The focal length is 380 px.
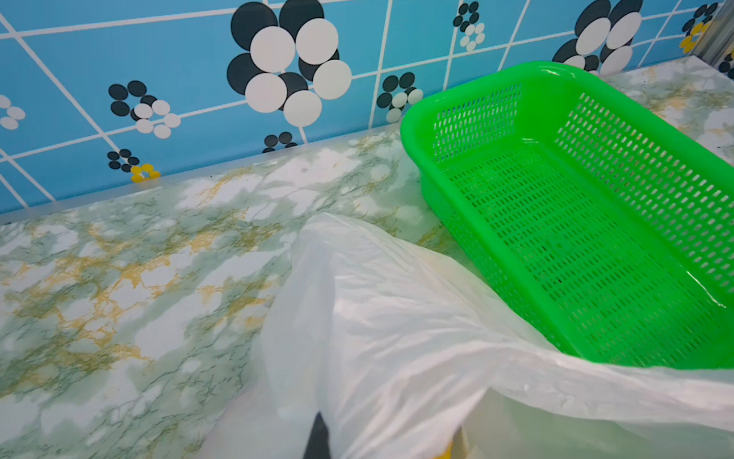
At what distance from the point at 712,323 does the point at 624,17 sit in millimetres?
442

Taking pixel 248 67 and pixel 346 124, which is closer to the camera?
pixel 248 67

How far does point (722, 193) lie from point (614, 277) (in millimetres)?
122

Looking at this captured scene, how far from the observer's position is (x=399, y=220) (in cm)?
47.2

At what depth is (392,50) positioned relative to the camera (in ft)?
1.679

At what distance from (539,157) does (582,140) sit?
5.2 centimetres

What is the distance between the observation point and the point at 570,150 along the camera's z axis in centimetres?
51.8

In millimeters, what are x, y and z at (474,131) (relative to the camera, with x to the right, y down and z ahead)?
(136, -120, 503)

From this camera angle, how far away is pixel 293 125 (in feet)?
1.770

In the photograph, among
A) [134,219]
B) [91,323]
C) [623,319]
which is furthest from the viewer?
[134,219]

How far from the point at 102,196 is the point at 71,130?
3.50 inches

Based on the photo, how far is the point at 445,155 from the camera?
50.2cm

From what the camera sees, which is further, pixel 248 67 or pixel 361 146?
pixel 361 146

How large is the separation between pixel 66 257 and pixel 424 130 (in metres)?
0.444

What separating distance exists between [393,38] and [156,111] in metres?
0.316

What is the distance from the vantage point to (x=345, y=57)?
1.617 ft

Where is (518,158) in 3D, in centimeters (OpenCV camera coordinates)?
(20.0, -9.1, 52.9)

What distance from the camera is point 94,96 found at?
41.1cm

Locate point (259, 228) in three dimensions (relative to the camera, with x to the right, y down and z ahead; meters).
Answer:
(-0.131, -0.003, 0.454)

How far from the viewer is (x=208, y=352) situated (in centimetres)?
37.0

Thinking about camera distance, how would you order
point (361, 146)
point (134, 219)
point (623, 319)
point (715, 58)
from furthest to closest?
point (715, 58) > point (361, 146) > point (134, 219) > point (623, 319)

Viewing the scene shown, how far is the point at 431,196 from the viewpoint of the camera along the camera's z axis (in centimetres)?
44.8

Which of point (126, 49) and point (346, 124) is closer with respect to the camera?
point (126, 49)
